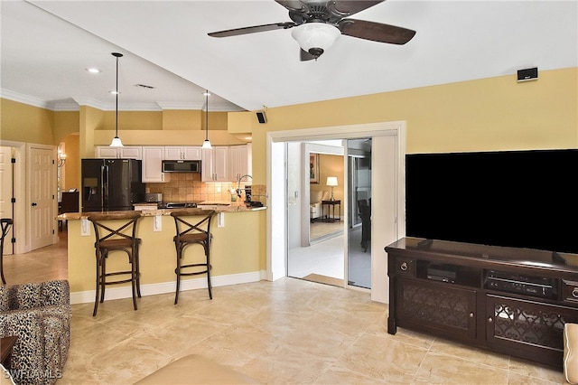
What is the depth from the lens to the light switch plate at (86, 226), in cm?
393.2
